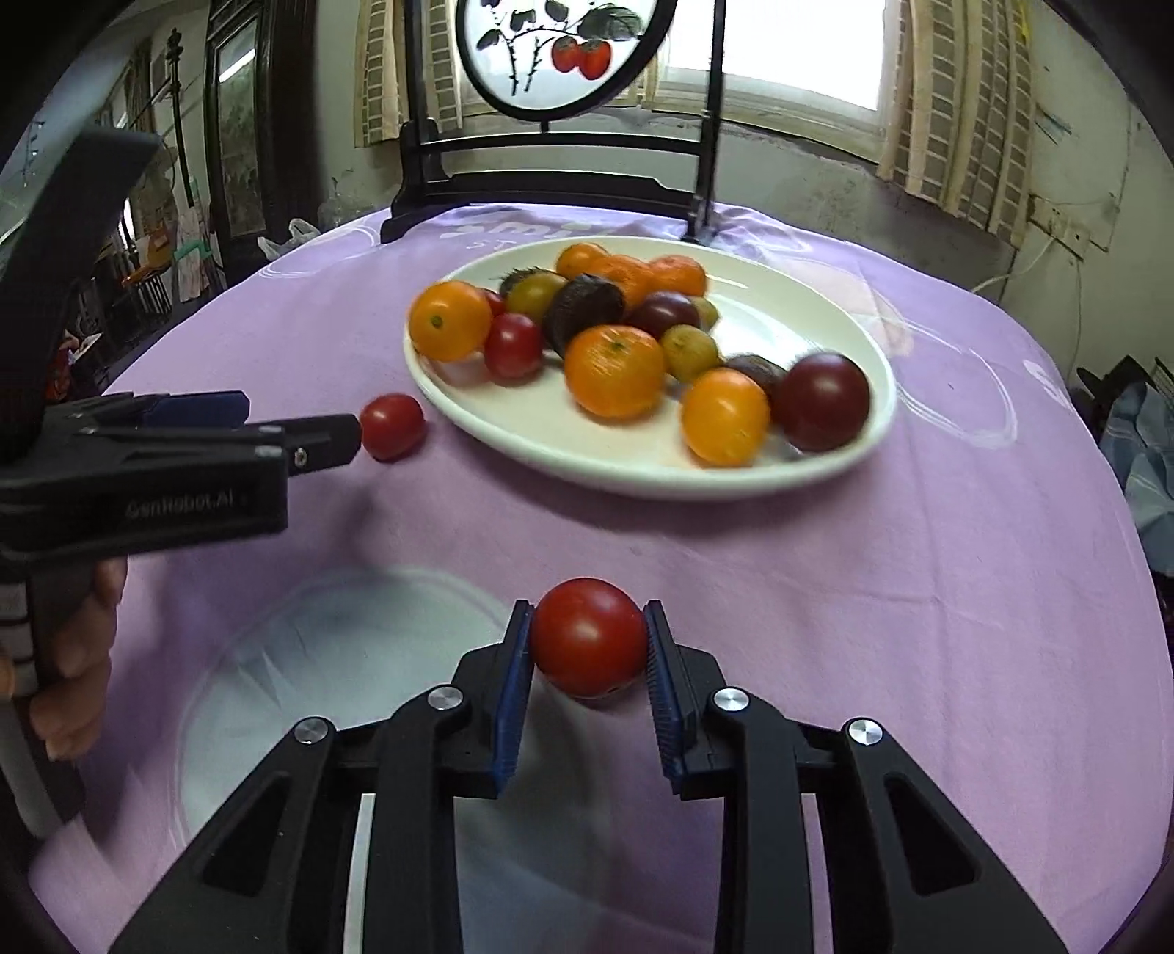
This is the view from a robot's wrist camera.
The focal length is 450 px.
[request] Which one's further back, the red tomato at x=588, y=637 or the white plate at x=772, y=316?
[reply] white plate
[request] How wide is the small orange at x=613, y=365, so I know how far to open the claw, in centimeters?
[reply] 4
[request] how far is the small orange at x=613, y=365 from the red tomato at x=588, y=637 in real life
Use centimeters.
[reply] 11
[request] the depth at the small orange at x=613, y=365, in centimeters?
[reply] 17
